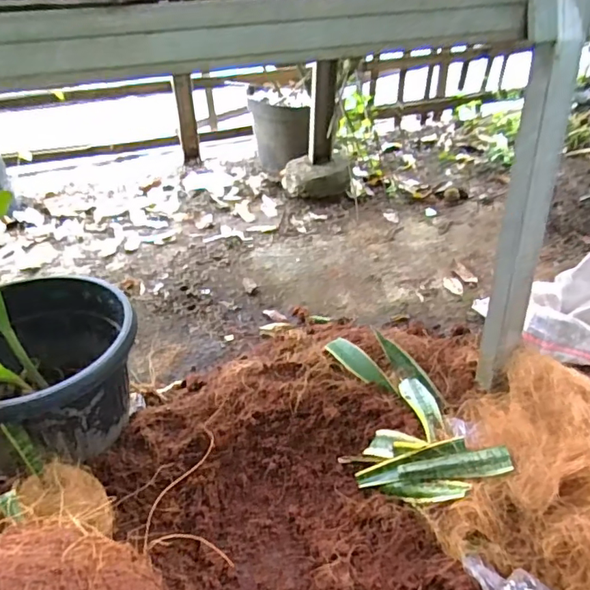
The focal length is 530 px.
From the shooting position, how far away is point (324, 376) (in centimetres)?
101.7

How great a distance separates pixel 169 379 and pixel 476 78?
188.3 centimetres

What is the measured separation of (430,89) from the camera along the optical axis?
2.24 m

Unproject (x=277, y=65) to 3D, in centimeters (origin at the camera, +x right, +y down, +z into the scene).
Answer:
(-6.1, -80.9, 187.0)

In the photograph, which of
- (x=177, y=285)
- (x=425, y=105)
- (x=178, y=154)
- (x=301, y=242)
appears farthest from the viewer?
(x=425, y=105)

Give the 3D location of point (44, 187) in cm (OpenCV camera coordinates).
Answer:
(-87.4, -37.5, 185.0)

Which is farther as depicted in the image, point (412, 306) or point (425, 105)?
point (425, 105)

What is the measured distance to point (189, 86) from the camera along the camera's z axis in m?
1.86

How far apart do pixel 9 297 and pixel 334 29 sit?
1.36 metres

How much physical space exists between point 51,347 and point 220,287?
1.544ft

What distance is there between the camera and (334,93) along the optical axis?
64.19 inches

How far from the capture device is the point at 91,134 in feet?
6.00

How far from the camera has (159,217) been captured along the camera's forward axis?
1.68 metres

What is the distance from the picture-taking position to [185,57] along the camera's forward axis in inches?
70.47

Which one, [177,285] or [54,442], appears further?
[177,285]

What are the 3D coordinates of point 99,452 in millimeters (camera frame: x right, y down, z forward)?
(-326, 263, 886)

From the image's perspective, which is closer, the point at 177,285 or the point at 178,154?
the point at 177,285

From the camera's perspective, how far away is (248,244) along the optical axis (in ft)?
5.00

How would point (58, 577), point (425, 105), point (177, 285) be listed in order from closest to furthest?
point (58, 577)
point (177, 285)
point (425, 105)

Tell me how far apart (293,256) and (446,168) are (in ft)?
2.66

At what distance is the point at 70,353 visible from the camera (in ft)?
3.31

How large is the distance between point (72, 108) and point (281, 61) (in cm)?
73.0

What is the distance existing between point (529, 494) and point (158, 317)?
86.2 centimetres
